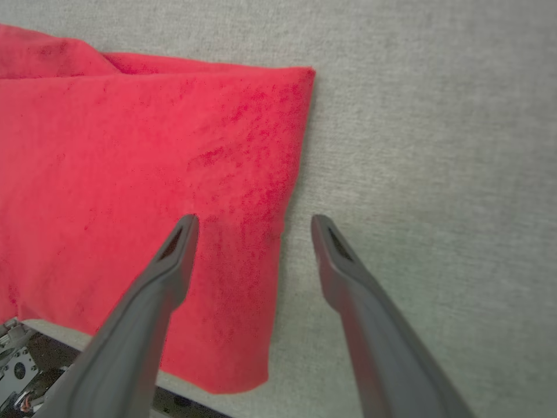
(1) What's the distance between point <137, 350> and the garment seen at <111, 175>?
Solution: 11.6 centimetres
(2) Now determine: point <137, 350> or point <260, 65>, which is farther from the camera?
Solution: point <260, 65>
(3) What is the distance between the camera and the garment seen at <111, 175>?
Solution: 14.4 centimetres
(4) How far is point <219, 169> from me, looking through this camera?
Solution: 13.8 centimetres
